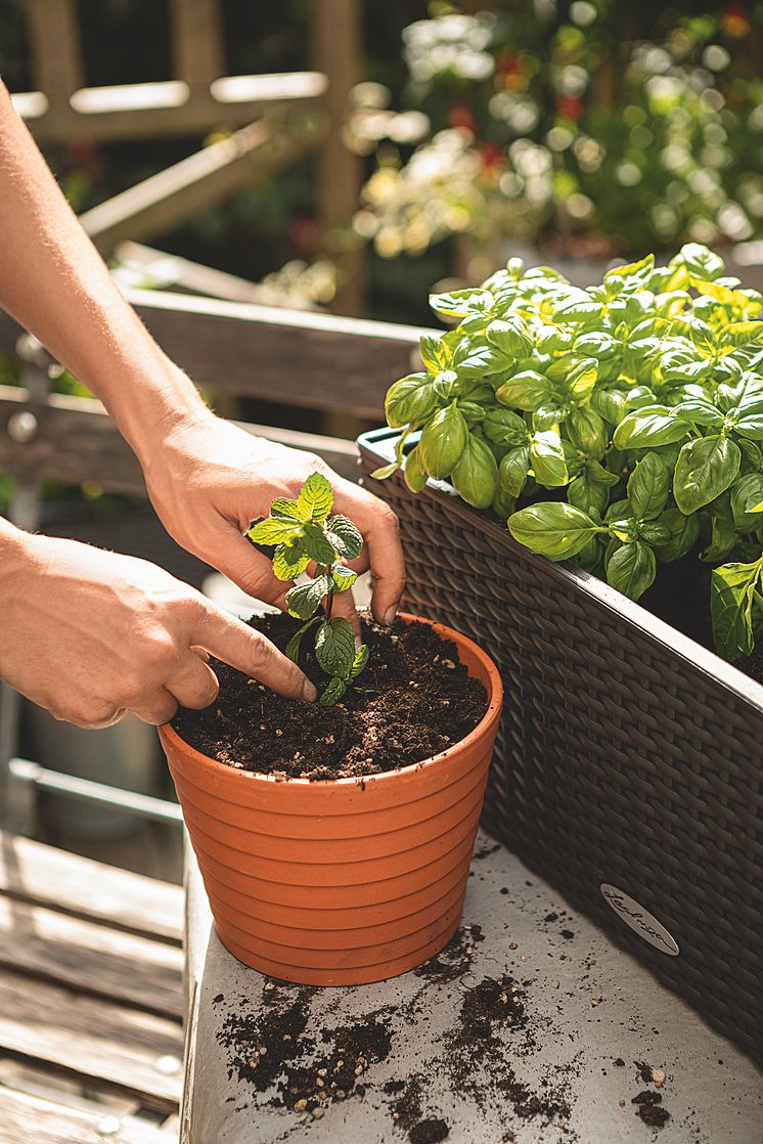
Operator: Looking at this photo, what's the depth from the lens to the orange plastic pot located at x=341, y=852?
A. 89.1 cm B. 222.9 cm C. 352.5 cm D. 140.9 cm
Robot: A.
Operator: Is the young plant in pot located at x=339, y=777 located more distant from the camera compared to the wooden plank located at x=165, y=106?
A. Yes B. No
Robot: B.
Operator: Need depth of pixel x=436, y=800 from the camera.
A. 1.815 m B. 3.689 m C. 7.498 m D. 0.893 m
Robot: D.
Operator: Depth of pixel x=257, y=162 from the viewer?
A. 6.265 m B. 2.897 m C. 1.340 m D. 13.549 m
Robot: B.
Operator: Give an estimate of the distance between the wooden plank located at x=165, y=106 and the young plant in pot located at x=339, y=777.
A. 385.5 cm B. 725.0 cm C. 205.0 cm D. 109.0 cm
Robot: C.
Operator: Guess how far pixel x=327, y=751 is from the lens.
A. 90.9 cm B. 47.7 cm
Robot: A.
